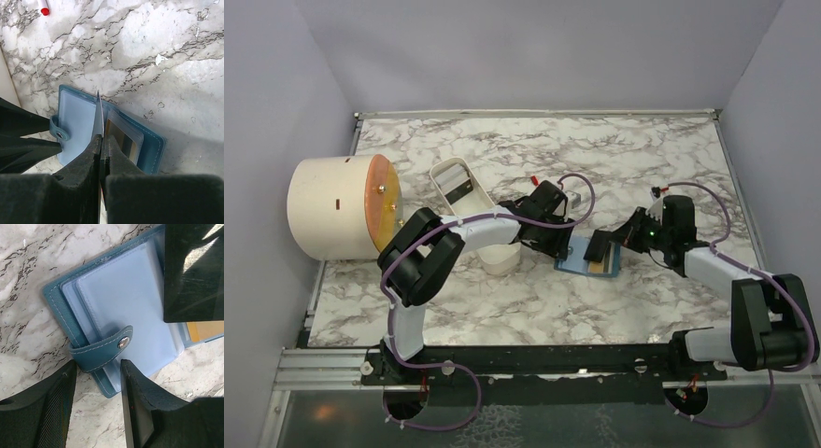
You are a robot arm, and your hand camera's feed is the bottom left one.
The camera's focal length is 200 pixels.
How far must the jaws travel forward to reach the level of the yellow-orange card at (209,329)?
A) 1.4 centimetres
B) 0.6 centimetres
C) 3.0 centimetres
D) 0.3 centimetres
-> C
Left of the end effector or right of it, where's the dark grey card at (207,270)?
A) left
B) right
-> B
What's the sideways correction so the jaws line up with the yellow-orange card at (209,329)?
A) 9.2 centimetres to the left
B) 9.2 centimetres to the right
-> B
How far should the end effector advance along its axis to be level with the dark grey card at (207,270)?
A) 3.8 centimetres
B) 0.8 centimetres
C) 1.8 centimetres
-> A
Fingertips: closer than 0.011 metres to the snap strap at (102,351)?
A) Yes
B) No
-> B
